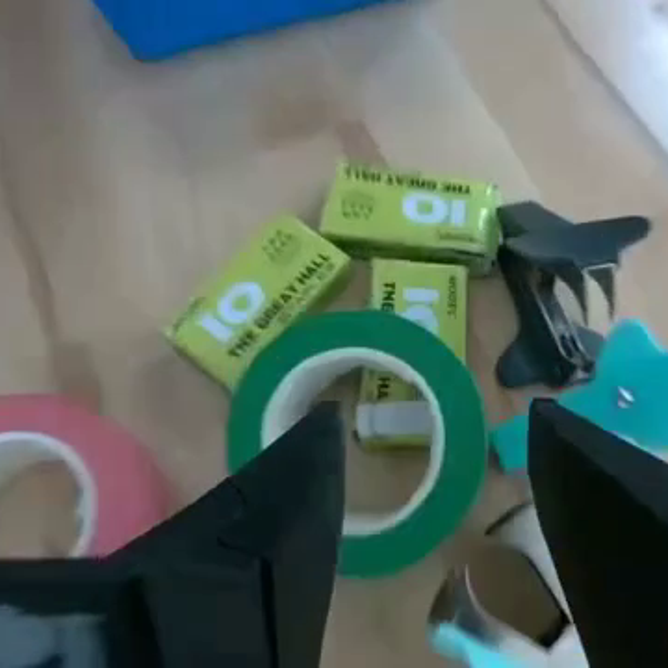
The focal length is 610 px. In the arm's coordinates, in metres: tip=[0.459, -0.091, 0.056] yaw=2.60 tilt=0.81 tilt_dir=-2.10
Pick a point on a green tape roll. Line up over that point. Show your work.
Green tape roll: at (334, 342)
Going straight down, the gripper lands at: (442, 475)
Gap right in the picture ≈ -0.025 m
Gap up in the picture ≈ 0.033 m
Picture right, in the arm's axes = (cos(yaw), sin(yaw)) = (cos(2.60), sin(2.60)) = (-0.857, 0.516)
Picture up, in the arm's axes = (-sin(yaw), cos(yaw)) = (-0.516, -0.857)
Move = gap right * picture right + gap up * picture up = -0.025 * (-0.857, 0.516) + 0.033 * (-0.516, -0.857) = (0.004, -0.041) m
Goal = tip + move = (0.459, -0.091) + (0.004, -0.041) = (0.463, -0.132) m
Distance to move = sqrt(0.004^2 + (-0.041)^2) = 0.041 m
Lined up before moving (within 0.02 m)? 0.041 >= 0.02, so no
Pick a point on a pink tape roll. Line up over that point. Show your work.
Pink tape roll: at (10, 433)
Going straight down, the gripper lands at: (442, 475)
Gap right in the picture ≈ -0.106 m
Gap up in the picture ≈ 0.012 m
Picture right, in the arm's axes = (cos(yaw), sin(yaw)) = (cos(2.60), sin(2.60)) = (-0.857, 0.516)
Picture up, in the arm's axes = (-sin(yaw), cos(yaw)) = (-0.516, -0.857)
Move = gap right * picture right + gap up * picture up = -0.106 * (-0.857, 0.516) + 0.012 * (-0.516, -0.857) = (0.085, -0.065) m
Goal = tip + move = (0.459, -0.091) + (0.085, -0.065) = (0.544, -0.156) m
Distance to move = sqrt(0.085^2 + (-0.065)^2) = 0.107 m
Lined up before moving (within 0.02 m)? 0.107 >= 0.02, so no
